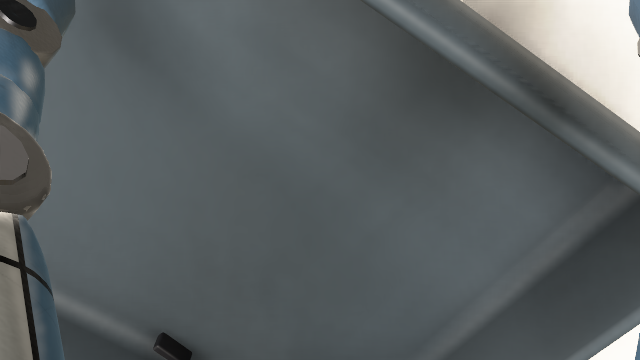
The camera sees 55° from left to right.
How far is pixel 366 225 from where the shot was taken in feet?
0.515

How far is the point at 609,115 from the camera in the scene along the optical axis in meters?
0.128

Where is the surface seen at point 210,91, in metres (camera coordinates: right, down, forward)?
(-0.025, -0.020, 0.140)

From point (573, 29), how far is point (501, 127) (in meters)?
0.028

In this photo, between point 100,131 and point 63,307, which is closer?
point 100,131

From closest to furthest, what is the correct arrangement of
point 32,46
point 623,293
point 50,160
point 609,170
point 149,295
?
point 32,46 → point 609,170 → point 623,293 → point 50,160 → point 149,295

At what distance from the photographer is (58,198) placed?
6.33 inches

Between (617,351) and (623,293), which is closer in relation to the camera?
(623,293)

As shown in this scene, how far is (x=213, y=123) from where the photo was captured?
0.145 metres

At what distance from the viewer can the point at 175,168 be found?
0.153 metres

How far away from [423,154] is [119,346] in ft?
0.356

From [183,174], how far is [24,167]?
9.0 centimetres

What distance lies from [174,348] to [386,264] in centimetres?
7.1

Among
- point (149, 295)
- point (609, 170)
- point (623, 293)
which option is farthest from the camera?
point (149, 295)

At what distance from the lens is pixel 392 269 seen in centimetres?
16.4

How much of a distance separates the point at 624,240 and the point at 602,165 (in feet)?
0.130

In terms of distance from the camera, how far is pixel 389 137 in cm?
14.3

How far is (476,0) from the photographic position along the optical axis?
5.45 inches

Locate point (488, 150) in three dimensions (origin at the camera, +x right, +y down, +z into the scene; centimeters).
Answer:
(3.9, -0.7, 14.2)

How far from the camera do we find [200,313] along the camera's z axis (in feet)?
0.589

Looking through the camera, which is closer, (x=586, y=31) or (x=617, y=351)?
(x=586, y=31)

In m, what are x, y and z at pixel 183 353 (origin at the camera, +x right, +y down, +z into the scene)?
(-0.041, 0.053, 0.186)

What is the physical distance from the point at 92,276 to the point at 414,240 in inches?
3.62
